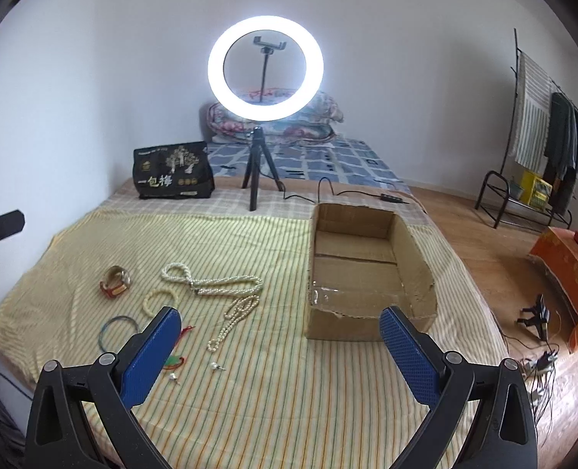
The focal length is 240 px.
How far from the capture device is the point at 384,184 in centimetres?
81.0

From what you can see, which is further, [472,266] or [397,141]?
[397,141]

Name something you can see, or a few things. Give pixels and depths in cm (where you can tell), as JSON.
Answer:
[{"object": "clothes rack", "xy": [535, 138]}, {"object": "thin pearl strand", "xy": [234, 319]}, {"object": "floor", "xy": [539, 341]}, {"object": "empty cardboard box", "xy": [362, 276], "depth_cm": 36.5}]

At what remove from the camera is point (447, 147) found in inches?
59.71

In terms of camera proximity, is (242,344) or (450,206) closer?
(242,344)

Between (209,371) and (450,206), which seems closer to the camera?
(209,371)

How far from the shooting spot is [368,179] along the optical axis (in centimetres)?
82.8

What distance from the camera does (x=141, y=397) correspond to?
5.5 centimetres

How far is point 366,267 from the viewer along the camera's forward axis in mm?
386

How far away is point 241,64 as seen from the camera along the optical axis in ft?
4.467

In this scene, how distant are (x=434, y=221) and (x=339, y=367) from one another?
1.353m

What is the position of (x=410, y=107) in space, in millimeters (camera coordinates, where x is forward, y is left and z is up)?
(1415, -912, 953)

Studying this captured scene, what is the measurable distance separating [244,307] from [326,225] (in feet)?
0.772

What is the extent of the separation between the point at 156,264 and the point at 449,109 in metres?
2.065

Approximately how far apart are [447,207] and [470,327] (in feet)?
5.038

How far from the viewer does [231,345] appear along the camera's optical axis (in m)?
0.260

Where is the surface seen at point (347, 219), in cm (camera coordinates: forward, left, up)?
(45.4, -11.4, 2.9)

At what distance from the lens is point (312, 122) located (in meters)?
1.160
